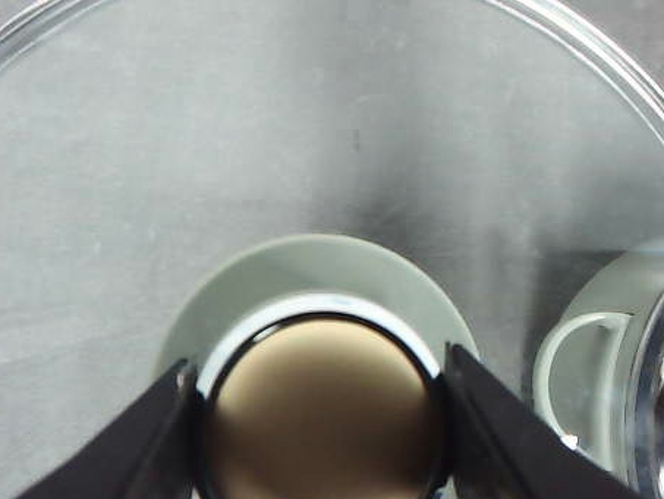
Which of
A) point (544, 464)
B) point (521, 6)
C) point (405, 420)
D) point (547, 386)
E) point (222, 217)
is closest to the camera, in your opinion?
point (544, 464)

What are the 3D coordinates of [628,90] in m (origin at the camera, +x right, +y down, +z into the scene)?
(0.079, -0.043, 0.177)

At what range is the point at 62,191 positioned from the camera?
0.460 meters

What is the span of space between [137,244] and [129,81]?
0.399ft

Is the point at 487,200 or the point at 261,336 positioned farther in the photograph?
the point at 487,200

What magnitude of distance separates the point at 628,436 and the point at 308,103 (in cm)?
29.4

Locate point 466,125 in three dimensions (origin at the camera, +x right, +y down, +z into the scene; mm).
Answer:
(97, -90, 476)

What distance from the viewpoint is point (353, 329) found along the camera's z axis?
10.4 centimetres

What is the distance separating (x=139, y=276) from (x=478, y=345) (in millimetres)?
230

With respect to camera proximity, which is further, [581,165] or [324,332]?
[581,165]

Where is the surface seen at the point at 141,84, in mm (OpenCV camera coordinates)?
(-138, -120, 478)

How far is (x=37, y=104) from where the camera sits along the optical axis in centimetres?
47.4

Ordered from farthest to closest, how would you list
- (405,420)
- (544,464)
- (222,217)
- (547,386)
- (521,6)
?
(222,217) → (547,386) → (521,6) → (405,420) → (544,464)

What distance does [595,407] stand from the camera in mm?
325

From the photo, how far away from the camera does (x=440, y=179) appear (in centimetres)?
46.8

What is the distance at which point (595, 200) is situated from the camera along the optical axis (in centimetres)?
46.7

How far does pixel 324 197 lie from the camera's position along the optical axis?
464 mm

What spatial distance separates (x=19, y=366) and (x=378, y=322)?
39.4cm

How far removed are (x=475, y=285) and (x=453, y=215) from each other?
2.00 inches

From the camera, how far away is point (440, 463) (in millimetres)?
102

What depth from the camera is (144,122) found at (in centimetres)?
47.2

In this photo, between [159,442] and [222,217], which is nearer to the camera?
[159,442]

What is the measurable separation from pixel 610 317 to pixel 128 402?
0.292 m
